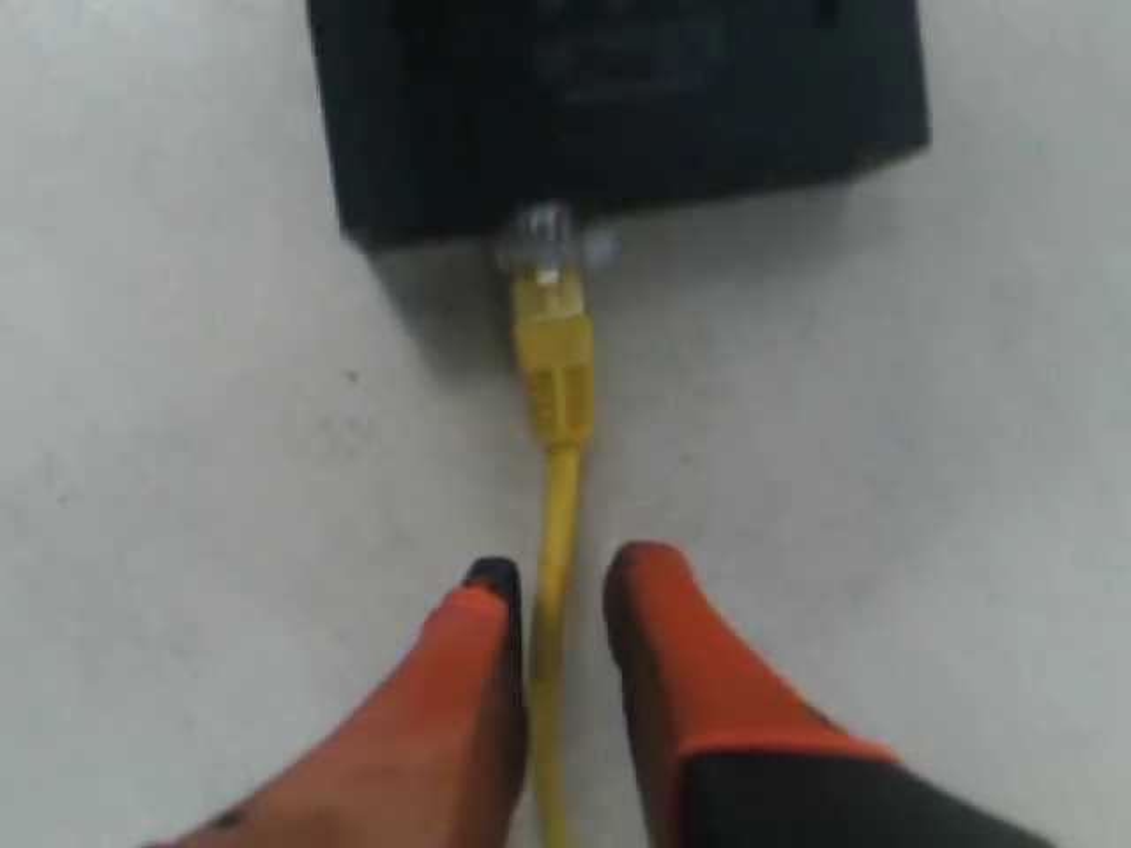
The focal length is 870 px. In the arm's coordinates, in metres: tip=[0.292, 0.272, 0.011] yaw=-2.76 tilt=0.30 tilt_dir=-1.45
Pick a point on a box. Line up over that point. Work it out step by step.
Box: pixel (619, 106)
Spot straight below the gripper: (562, 593)
Offset right in the picture ≈ 0.005 m
Offset up in the picture ≈ 0.072 m
Picture right, in the arm's axes = (cos(yaw), sin(yaw)) = (cos(-2.76), sin(-2.76)) = (-0.928, -0.372)
Picture up, in the arm's axes = (-sin(yaw), cos(yaw)) = (0.372, -0.928)
Move = offset right * picture right + offset up * picture up = 0.005 * (-0.928, -0.372) + 0.072 * (0.372, -0.928) = (0.022, -0.069) m
Goal = tip + move = (0.292, 0.272) + (0.022, -0.069) = (0.314, 0.203) m
Distance to move = sqrt(0.022^2 + (-0.069)^2) = 0.072 m
Lined up already (within 0.02 m)? 0.072 >= 0.02, so no
